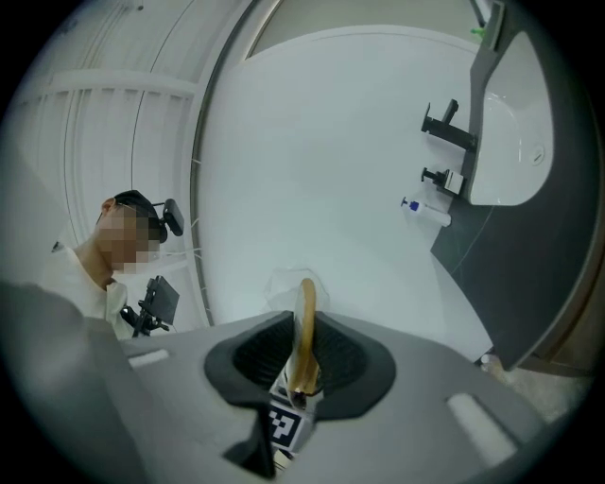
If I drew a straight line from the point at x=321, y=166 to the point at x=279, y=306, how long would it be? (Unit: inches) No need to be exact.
It comes to 28 inches.
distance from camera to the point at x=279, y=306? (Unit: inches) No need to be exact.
Roughly 27 inches.
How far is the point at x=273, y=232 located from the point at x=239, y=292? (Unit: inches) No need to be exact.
Around 32 inches.
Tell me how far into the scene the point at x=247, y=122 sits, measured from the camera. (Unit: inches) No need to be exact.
The camera is 30 inches from the point at x=247, y=122.
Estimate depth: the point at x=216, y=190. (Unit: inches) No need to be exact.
43 inches.
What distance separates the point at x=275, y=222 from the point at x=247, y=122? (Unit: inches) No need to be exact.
Close to 29 inches.
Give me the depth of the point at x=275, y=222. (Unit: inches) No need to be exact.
Roughly 31 inches.
